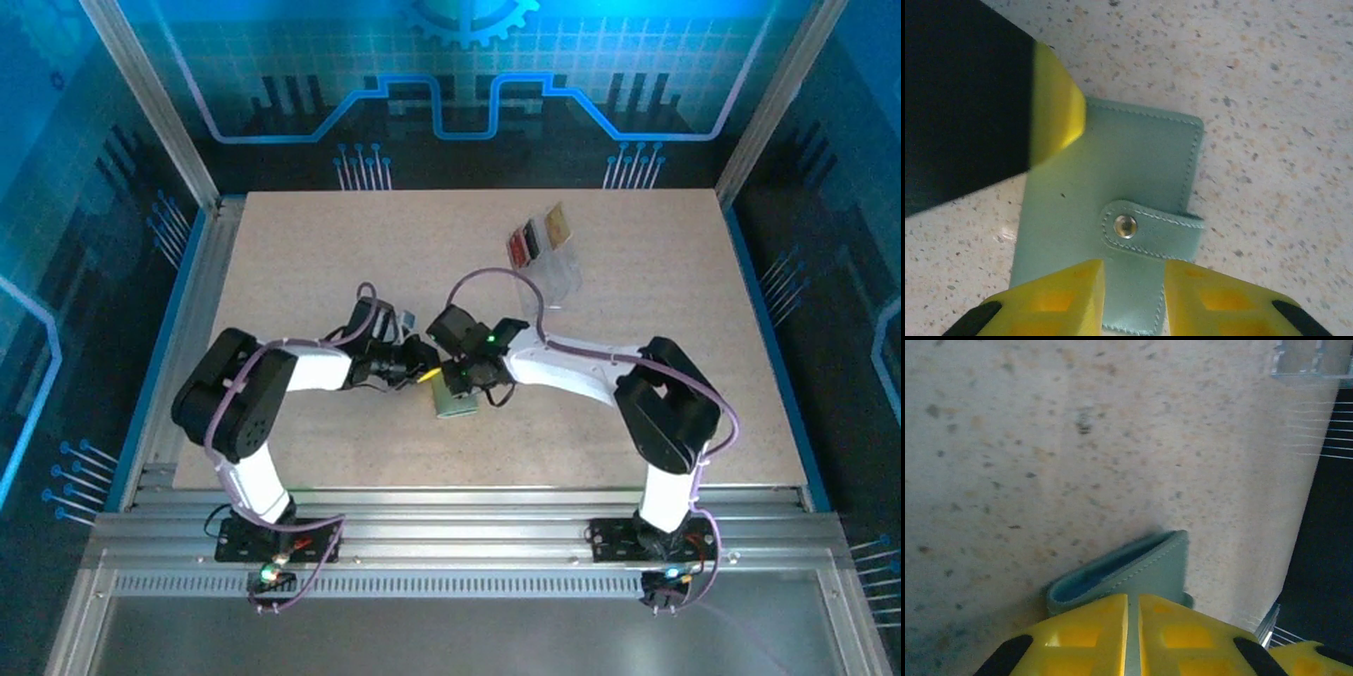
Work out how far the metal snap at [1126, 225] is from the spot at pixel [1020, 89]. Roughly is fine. About 7 cm
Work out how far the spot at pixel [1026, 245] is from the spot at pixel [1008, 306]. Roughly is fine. About 8 cm
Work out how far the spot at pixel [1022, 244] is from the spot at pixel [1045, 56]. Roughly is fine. About 10 cm
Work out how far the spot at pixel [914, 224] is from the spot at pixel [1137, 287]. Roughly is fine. About 13 cm
